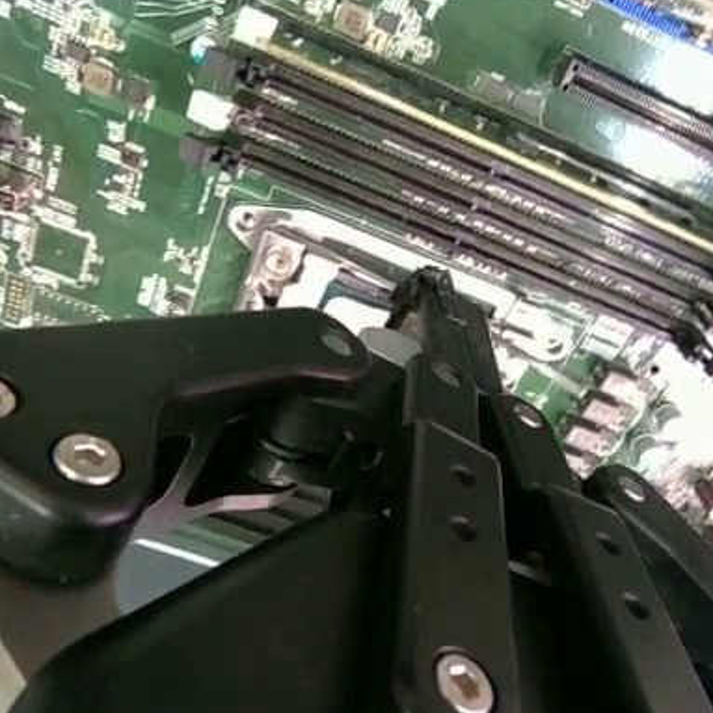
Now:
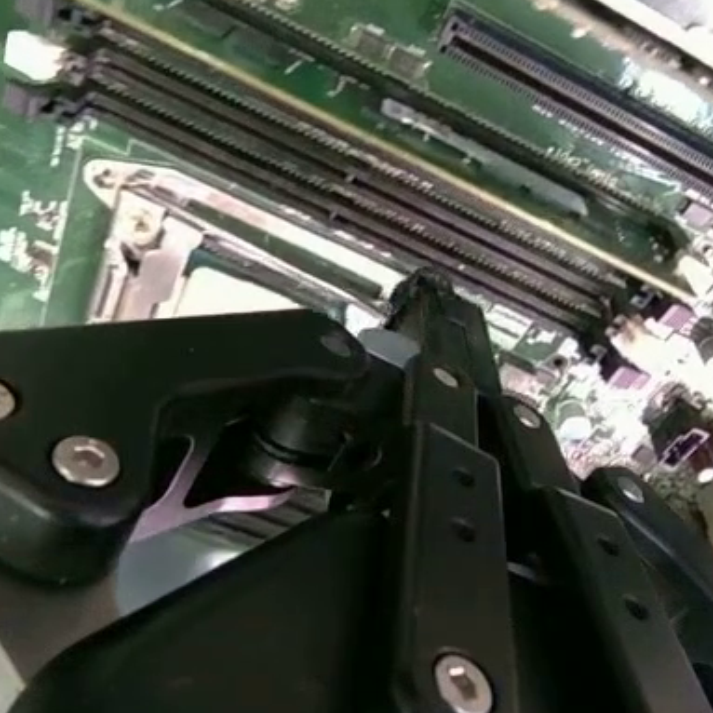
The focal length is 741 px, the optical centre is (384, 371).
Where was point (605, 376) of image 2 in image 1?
[710, 373]
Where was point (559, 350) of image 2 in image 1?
[657, 357]
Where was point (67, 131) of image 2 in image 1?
[216, 181]
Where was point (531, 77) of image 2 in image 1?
[640, 107]
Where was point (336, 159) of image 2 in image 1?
[461, 191]
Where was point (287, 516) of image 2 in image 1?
hidden
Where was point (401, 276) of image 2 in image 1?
[514, 296]
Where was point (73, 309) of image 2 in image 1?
hidden
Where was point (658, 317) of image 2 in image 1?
out of view
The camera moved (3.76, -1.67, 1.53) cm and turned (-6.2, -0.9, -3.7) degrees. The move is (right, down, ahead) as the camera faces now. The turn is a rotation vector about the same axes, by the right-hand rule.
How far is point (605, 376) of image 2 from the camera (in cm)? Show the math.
In image 1: (710, 373)
Lens distortion: small
Without the rotation = (710, 373) rotated by (6.2, 0.9, 3.7) degrees = (727, 314)
Parallax in x = 727 − 605 = 122 px
Pixels from centre = 727 − 384 = 343 px
Depth = (focal length × move right − pixels from centre × move ahead) ÷ parallax = (741 × 3.76 − 343 × 1.53) ÷ 122 = (2786.16 − 524.79) ÷ 122 = 2261.37 ÷ 122 = 18.5 cm
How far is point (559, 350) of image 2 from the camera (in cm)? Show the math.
In image 1: (657, 357)
Lens distortion: small
Without the rotation = (657, 357) rotated by (6.2, 0.9, 3.7) degrees = (675, 294)
Parallax in x = 675 − 559 = 116 px
Pixels from centre = 675 − 384 = 291 px
Depth = (focal length × move right − pixels from centre × move ahead) ÷ parallax = (741 × 3.76 − 291 × 1.53) ÷ 116 = (2786.16 − 445.23) ÷ 116 = 2340.93 ÷ 116 = 20.2 cm
